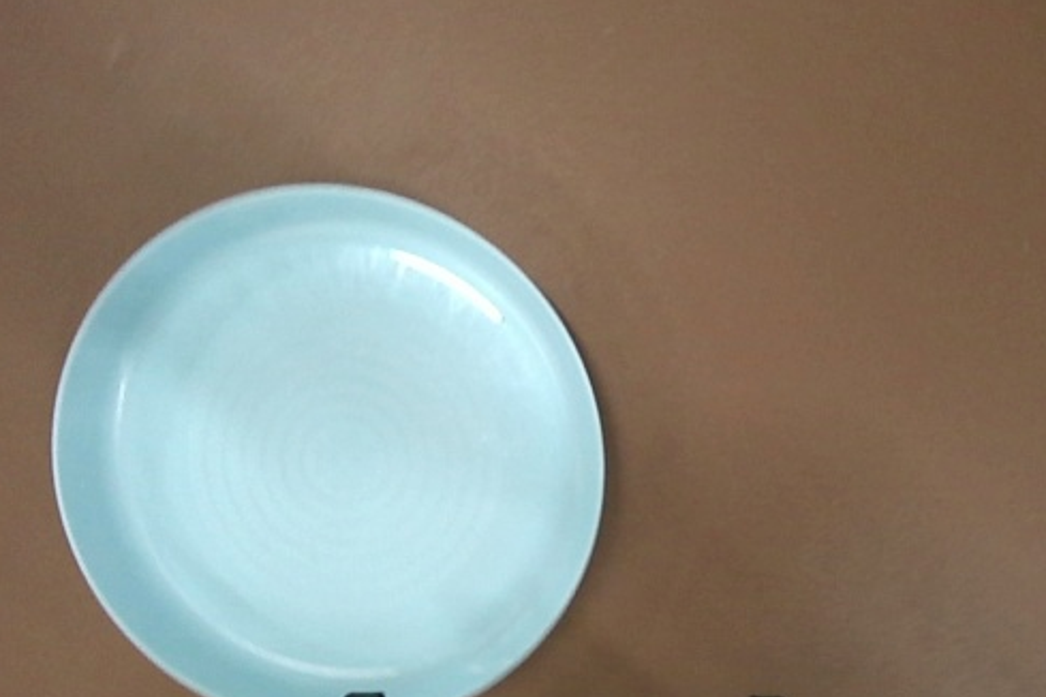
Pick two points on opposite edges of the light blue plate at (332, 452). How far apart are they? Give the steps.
Physical size ≈ 18.2 cm
Opposite edges: (54, 456), (602, 456)
Size in pixels = 602 - 54 = 548 px
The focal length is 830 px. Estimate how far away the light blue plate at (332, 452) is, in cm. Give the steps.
Distance = focal length * physical size / size in pixels = 830 * 18.2 / 548 = 27.6 cm
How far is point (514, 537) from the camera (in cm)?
29.1
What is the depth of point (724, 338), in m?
0.293
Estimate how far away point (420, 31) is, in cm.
27.8
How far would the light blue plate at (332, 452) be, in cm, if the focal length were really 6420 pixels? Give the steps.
Distance = focal length * physical size / size in pixels = 6420 * 18.2 / 548 = 213.2 cm
